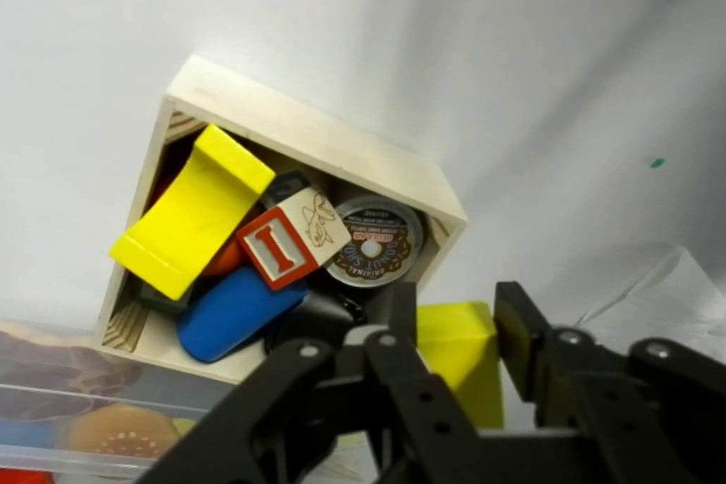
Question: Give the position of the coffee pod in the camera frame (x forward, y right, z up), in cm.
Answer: 24.3, 0.3, 0.5

